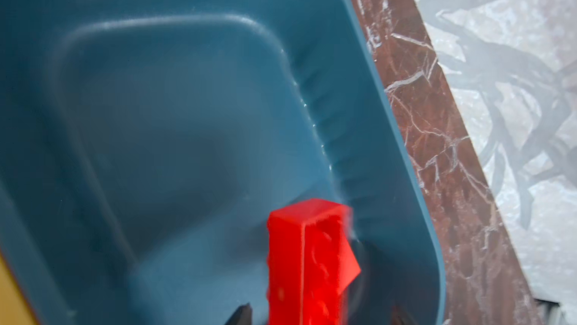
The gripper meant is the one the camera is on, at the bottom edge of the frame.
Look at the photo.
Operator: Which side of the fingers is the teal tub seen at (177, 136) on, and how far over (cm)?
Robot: 7.9 centimeters to the left
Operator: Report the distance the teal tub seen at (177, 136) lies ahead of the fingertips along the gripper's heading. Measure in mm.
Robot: 79 millimeters
